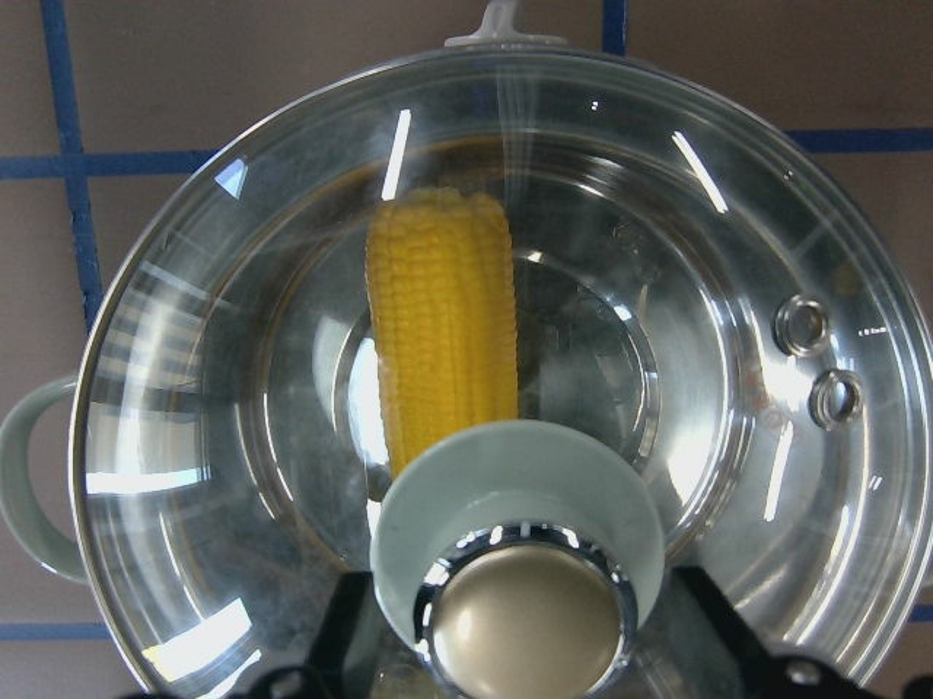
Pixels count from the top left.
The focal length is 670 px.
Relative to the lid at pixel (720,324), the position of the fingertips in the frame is lower.
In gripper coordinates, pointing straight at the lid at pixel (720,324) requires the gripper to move up.
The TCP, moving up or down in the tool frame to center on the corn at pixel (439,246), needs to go 8.6cm up.
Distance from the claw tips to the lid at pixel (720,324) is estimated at 13.5cm.
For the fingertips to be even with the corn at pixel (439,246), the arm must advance 6.0cm.
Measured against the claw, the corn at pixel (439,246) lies left.
